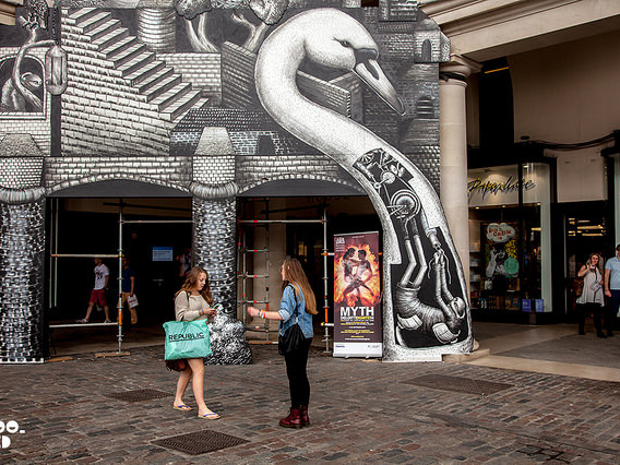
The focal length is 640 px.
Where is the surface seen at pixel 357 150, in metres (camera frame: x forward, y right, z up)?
(10.53, 0.79, 1.37)

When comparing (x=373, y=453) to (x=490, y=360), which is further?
(x=490, y=360)

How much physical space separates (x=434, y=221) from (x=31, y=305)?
6.85 meters

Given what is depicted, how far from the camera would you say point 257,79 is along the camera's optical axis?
10.7 meters

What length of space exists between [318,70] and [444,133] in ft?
7.96

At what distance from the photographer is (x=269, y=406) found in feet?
24.1

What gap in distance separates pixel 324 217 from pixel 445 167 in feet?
7.44

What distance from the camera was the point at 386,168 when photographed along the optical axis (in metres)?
10.5

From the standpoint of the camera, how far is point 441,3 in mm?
10577

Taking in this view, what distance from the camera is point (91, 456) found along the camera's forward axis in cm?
552

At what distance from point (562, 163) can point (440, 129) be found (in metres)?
5.72

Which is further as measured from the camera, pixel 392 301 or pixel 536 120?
pixel 536 120

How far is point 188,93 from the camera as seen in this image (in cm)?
1072

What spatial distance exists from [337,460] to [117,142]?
23.7 ft

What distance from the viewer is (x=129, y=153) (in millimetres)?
10692

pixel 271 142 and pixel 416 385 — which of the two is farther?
pixel 271 142

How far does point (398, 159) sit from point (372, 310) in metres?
2.55

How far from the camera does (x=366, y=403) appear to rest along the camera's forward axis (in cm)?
749

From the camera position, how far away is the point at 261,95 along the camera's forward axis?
1067cm

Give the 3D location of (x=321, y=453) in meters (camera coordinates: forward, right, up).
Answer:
(5.59, 0.10, -1.94)

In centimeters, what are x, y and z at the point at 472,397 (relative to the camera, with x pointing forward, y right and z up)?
(776, 199, -203)

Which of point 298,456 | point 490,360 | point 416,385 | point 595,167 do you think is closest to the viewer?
point 298,456

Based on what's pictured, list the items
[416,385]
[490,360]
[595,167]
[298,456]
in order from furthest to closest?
[595,167]
[490,360]
[416,385]
[298,456]
